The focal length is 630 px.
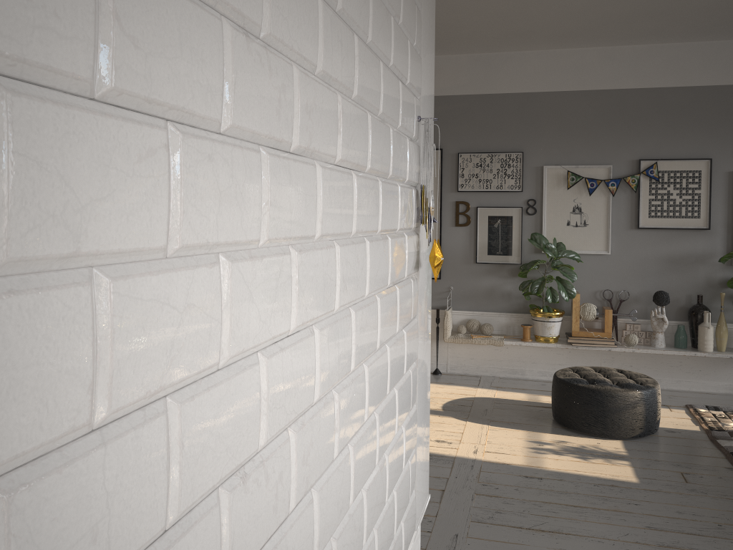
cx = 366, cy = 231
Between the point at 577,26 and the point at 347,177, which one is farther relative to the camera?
the point at 577,26

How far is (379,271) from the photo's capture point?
1.29 metres

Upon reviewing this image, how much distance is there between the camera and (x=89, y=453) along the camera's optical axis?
0.45m

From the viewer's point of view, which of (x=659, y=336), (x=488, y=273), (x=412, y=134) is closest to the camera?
(x=412, y=134)

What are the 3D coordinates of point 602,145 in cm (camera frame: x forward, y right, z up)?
(563, 210, 77)

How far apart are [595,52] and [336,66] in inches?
207

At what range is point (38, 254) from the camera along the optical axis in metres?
0.40

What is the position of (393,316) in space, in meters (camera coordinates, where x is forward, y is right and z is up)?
(1.42, 0.06, -0.19)

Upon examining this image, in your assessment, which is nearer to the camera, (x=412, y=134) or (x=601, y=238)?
(x=412, y=134)

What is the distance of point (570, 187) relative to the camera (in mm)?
5651

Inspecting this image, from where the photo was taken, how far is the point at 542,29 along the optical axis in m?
5.10

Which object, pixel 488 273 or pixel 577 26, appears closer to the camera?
pixel 577 26

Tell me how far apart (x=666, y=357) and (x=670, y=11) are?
2.88 meters

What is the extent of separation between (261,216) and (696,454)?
418 centimetres

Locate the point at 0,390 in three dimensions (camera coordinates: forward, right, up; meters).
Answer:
(0.37, -0.21, -0.09)

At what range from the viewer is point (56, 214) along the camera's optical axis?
411 mm

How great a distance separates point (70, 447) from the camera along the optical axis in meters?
0.44

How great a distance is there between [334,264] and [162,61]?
20.5 inches

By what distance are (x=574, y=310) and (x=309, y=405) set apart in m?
4.97

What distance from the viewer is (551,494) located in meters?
3.38

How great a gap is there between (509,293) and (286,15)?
534cm

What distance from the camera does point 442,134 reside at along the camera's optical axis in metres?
5.99

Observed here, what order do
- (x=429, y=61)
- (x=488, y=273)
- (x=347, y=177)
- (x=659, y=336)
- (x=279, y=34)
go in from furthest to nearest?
1. (x=488, y=273)
2. (x=659, y=336)
3. (x=429, y=61)
4. (x=347, y=177)
5. (x=279, y=34)
